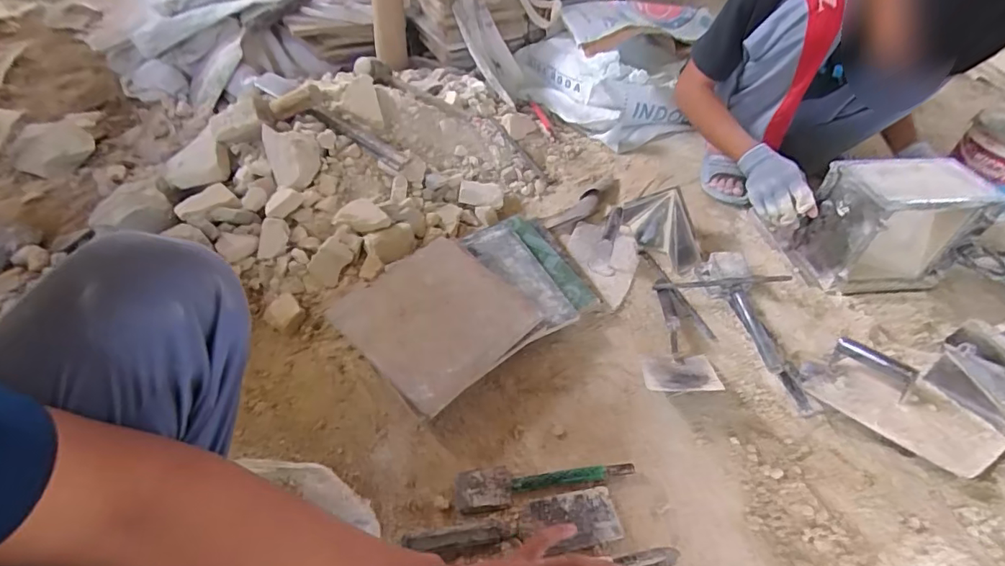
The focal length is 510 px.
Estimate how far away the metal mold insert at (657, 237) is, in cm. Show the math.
Opposite edges: (652, 193), (681, 278)
True span ~ 17.9 cm
Apparent span = sqrt((681 - 652)**2 + (278 - 193)**2) = 90 px
Distance from the camera = focal length * true span / apparent span = 510 * 17.9 / 90 = 101.4 cm
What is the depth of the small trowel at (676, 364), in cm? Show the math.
Opposite edges: (659, 289), (715, 391)
True span ~ 19.2 cm
Apparent span = sqrt((715 - 659)**2 + (391 - 289)**2) = 116 px
Distance from the camera = focal length * true span / apparent span = 510 * 19.2 / 116 = 84.4 cm
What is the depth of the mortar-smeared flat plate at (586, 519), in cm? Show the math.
Opposite edges: (535, 525), (614, 505)
True span ~ 10.5 cm
Apparent span = sqrt((614 - 535)**2 + (525 - 505)**2) = 81 px
Distance from the camera = focal length * true span / apparent span = 510 * 10.5 / 81 = 66.1 cm
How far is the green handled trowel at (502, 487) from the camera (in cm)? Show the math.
Opposite edges: (454, 495), (634, 469)
True span ~ 24.6 cm
Apparent span = sqrt((634 - 454)**2 + (495 - 469)**2) = 182 px
Distance from the camera = focal length * true span / apparent span = 510 * 24.6 / 182 = 68.9 cm
